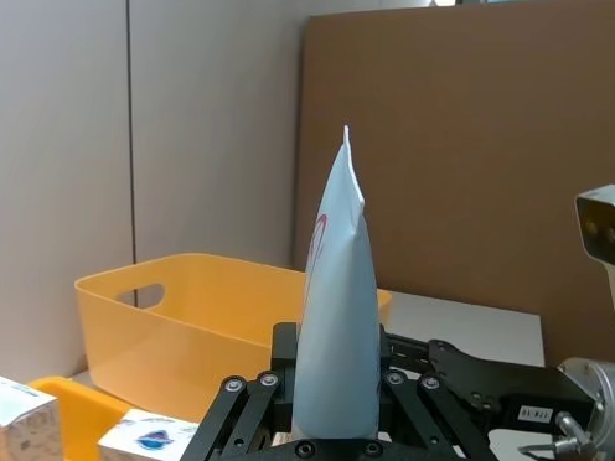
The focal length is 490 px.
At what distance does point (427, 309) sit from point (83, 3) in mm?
651

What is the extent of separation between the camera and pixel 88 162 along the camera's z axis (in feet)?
1.774

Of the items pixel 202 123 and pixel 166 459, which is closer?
pixel 166 459

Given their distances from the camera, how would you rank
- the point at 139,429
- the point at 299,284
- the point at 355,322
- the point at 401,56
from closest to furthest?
the point at 355,322 < the point at 139,429 < the point at 299,284 < the point at 401,56

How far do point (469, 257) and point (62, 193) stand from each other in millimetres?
640

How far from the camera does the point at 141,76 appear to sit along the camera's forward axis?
60.0 centimetres

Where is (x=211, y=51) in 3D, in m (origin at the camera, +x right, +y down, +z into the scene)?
(-0.140, -0.260, 0.718)

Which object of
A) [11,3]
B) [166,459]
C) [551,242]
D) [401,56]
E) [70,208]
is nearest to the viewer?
[166,459]

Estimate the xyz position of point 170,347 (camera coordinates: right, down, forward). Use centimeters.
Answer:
(-12.3, 10.5, 43.4)

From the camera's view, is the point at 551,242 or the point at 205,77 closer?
the point at 205,77

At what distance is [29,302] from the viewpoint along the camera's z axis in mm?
491

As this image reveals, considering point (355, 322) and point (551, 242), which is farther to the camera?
point (551, 242)

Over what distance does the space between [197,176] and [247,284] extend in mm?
195

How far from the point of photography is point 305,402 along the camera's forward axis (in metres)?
0.138

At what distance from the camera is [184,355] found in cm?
42.6

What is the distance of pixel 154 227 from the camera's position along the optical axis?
65.2 centimetres

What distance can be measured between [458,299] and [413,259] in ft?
0.349

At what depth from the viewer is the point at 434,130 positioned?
0.846 metres

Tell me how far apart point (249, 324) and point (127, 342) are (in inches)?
7.58

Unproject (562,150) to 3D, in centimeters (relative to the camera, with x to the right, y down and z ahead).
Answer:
(39.3, -12.3, 74.9)

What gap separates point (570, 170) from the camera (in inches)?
29.42

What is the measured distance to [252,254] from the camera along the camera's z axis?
899mm

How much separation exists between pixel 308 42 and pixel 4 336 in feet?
2.368
